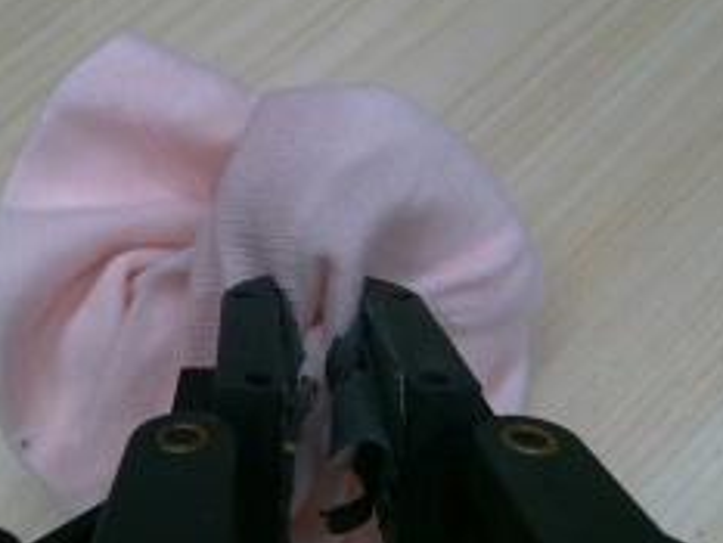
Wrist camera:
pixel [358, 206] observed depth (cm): 11.3
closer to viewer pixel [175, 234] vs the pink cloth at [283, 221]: pink cloth at [283, 221]
